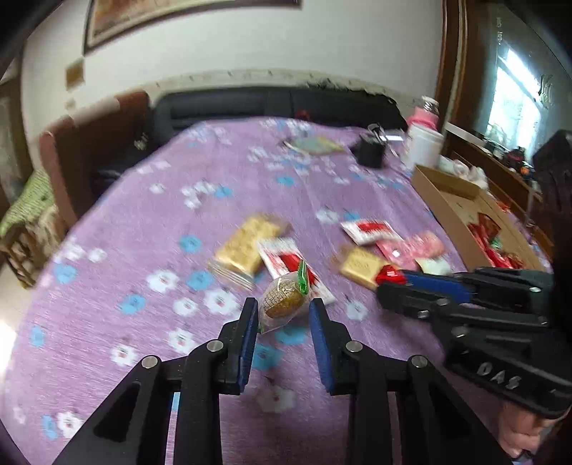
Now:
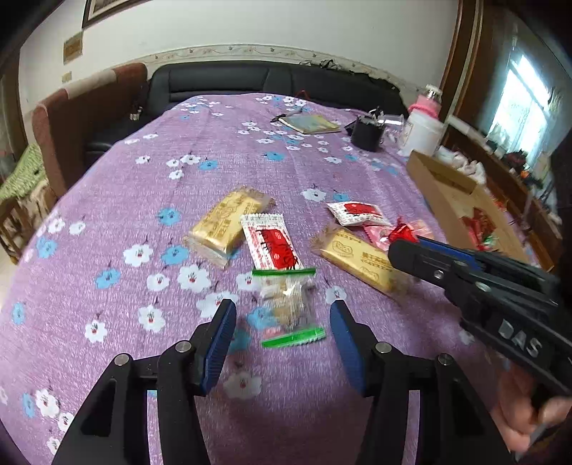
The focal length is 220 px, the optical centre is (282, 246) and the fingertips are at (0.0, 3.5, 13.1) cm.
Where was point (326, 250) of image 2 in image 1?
[344, 268]
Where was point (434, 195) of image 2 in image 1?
[440, 205]
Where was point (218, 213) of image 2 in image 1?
[239, 238]
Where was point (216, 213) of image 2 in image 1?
[236, 238]
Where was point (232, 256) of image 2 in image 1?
[256, 279]
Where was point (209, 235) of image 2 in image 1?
[232, 260]
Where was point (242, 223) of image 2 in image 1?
[258, 248]
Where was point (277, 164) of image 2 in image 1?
[289, 187]
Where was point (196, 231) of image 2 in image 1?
[219, 257]
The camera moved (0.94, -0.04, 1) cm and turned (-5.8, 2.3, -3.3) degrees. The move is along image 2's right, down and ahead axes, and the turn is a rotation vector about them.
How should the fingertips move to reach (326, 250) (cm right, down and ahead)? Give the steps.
In image 1: (344, 268)
Lens distortion: small
With the camera's turn undone = (344, 268) rotated by (5.8, -2.3, 3.3) degrees = (334, 249)
Disparity in x = 334 - 326 = 8 px, too small to triangulate
Depth ~ 17.6 cm
Right of the camera = (x - centre x) * depth / focal length = (326 - 282) * 17.6 / 220 = 3.5 cm
Down from the camera = (y - centre y) * depth / focal length = (250 - 246) * 17.6 / 220 = 0.3 cm
Offset = (right, down, depth) - fingertips = (3.5, 0.3, 17.6) - (0.0, 3.5, 13.1) = (3.5, -3.2, 4.5) cm
If I closed now, would that point be between the fingertips? no
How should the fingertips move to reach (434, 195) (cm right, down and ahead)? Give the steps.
In image 1: (440, 205)
Lens distortion: too large to triangulate
Depth ~ 24.7 cm
Right of the camera ~ 21.3 cm
Down from the camera ~ -7.2 cm
Offset = (right, down, depth) - fingertips = (21.3, -7.2, 24.7) - (0.0, 3.5, 13.1) = (21.3, -10.7, 11.6) cm
If I closed now, would that point be between the fingertips? no
